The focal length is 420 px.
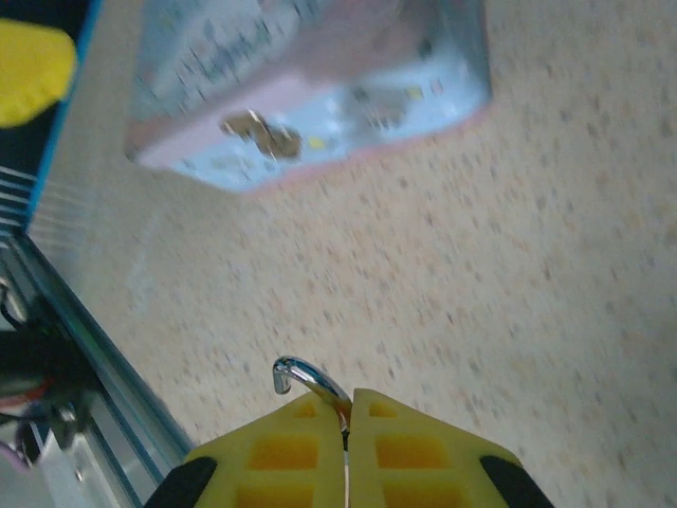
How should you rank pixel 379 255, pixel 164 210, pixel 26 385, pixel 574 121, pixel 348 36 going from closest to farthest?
pixel 348 36 → pixel 574 121 → pixel 379 255 → pixel 164 210 → pixel 26 385

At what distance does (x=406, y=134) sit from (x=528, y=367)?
11.0 centimetres

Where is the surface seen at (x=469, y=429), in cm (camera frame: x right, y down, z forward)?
(4.9, 6.5, 15.7)

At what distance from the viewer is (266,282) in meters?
0.24

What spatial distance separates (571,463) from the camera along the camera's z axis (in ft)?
0.44

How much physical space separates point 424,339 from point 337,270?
0.06 m

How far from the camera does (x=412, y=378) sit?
17.6 centimetres

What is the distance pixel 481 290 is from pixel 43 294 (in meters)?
0.52

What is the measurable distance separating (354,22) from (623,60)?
0.323ft

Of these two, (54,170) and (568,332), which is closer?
(568,332)

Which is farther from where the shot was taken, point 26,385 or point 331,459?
point 26,385

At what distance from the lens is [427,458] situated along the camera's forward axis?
7.1 cm

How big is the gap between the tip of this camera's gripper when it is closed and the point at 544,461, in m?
0.09

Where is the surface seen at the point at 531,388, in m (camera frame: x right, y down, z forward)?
(0.068, 0.046, 0.146)

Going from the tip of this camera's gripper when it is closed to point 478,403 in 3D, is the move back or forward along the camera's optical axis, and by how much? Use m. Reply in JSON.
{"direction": "forward", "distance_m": 0.064}

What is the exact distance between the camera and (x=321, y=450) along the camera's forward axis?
66mm

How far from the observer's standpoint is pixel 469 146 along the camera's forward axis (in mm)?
178

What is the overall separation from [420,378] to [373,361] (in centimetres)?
2.4

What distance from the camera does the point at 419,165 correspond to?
19.2 centimetres

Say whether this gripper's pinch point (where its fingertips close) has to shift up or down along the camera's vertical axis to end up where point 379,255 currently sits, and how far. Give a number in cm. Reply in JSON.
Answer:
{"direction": "up", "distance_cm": 3.6}

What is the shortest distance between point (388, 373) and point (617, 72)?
145mm

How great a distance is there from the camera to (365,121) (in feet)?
0.57

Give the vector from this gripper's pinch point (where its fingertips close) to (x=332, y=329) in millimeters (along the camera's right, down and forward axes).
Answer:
(-5, 1, 114)

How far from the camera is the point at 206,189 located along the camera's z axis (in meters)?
0.30

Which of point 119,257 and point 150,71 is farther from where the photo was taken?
point 119,257

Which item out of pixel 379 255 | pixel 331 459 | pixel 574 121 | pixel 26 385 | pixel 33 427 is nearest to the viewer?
pixel 331 459

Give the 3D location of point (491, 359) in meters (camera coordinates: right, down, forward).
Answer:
(0.057, 0.038, 0.157)
